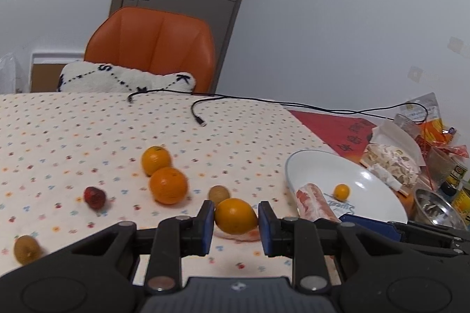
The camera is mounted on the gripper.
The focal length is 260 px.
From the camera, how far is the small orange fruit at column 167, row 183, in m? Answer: approximately 0.267 metres
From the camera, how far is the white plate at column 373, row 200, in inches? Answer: approximately 15.2 inches
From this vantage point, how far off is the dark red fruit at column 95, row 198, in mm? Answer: approximately 230 millimetres
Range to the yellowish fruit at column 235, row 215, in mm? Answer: approximately 147 millimetres
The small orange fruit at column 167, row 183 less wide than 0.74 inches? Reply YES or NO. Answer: NO
